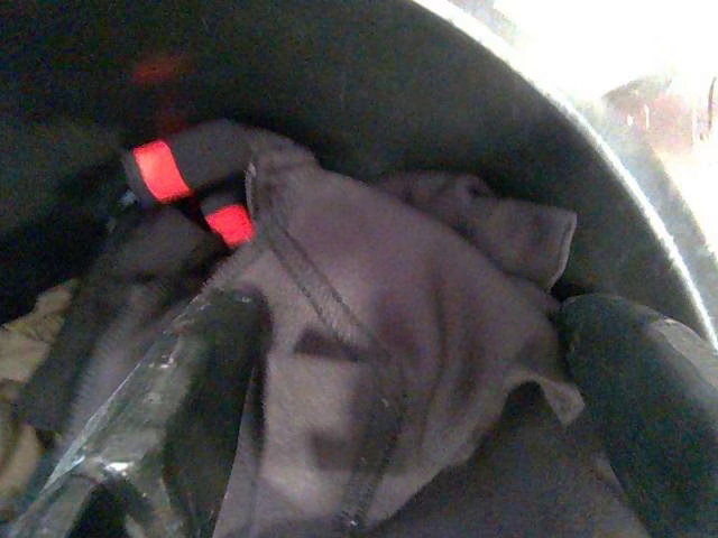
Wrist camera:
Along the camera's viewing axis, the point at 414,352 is 9.4 centimetres out.
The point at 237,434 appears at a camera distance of 9.5 centimetres.
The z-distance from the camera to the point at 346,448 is 10.1 centimetres.
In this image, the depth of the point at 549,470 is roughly 8.8 centimetres.
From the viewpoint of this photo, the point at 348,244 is 10.1 centimetres away.
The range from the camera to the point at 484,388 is 8.9 centimetres.
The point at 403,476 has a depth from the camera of 10.0 centimetres.
